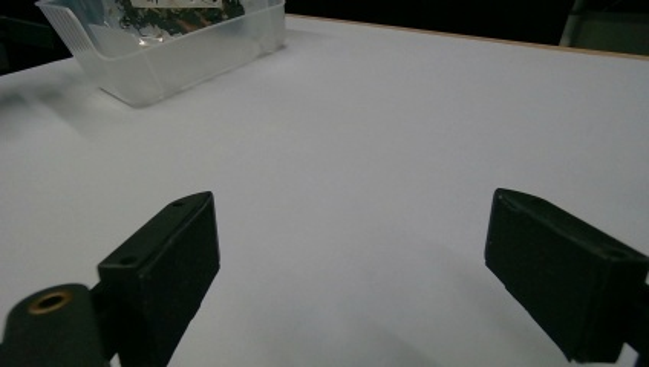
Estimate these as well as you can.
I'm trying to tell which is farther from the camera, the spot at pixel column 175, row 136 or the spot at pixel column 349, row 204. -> spot at pixel column 175, row 136
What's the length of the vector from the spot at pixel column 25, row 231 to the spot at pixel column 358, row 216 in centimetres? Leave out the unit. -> 20.5
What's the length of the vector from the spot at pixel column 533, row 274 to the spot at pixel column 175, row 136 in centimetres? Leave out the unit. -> 27.1
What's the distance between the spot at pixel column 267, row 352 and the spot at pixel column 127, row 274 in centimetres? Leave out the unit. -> 8.7
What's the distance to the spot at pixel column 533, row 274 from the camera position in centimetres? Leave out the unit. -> 8.0
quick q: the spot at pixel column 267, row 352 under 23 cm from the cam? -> Yes
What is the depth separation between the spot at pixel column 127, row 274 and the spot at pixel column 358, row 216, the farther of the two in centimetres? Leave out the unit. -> 12.1
